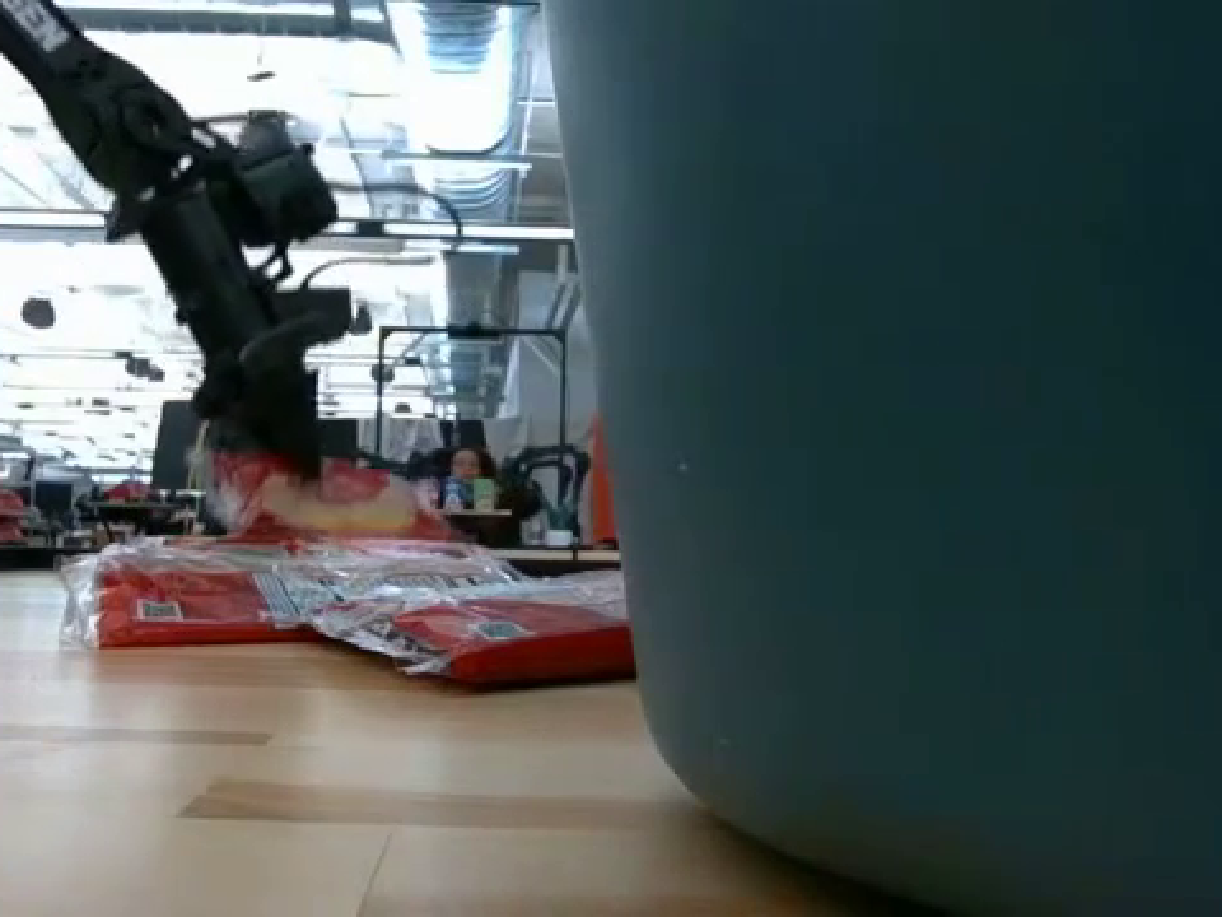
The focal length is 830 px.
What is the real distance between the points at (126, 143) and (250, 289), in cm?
11.3
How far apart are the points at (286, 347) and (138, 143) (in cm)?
16.6
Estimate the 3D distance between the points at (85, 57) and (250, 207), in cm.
12.8
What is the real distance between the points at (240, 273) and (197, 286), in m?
0.030
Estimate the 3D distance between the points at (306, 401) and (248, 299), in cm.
7.8
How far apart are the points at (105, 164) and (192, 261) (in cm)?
8.4
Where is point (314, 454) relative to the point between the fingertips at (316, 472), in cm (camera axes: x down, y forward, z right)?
-1.3, -0.8, 0.0
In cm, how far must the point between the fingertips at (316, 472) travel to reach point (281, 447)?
3.2
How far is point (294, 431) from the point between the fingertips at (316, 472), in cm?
3.7
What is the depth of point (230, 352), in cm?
55.2
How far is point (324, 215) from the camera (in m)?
0.613
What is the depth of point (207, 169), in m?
0.556
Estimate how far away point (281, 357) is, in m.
0.497
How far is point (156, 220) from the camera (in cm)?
54.1
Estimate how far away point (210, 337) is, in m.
0.556
